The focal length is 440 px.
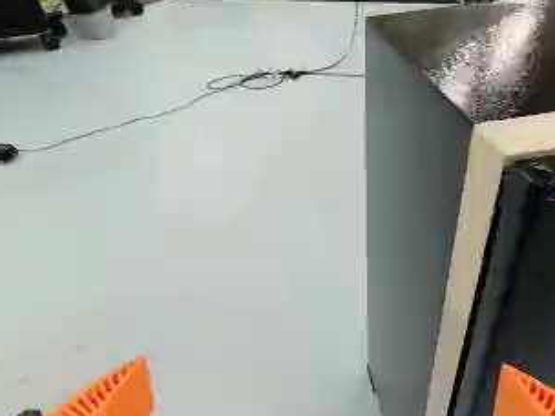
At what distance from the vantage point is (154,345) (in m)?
1.153

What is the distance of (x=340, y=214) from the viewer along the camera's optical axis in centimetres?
153.4

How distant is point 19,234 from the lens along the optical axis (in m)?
1.694

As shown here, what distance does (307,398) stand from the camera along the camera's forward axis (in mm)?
946

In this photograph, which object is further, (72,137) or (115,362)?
(72,137)

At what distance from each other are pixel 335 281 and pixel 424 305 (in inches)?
30.68

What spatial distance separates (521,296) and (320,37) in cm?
330.8

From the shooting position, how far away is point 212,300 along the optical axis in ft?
4.145

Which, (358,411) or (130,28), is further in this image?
(130,28)

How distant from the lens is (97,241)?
5.214 feet

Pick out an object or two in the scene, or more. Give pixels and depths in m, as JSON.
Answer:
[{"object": "light-coloured strip", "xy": [457, 314], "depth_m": 0.393}]

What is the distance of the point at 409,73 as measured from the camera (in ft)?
1.461

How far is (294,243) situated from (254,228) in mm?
171

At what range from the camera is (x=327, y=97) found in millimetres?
2437

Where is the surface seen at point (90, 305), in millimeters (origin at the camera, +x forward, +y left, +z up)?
(1317, 542, -292)

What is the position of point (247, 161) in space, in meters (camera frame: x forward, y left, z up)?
(1.939, 0.119, 0.187)

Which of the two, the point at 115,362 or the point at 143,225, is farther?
the point at 143,225

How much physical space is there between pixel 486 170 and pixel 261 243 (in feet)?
3.867
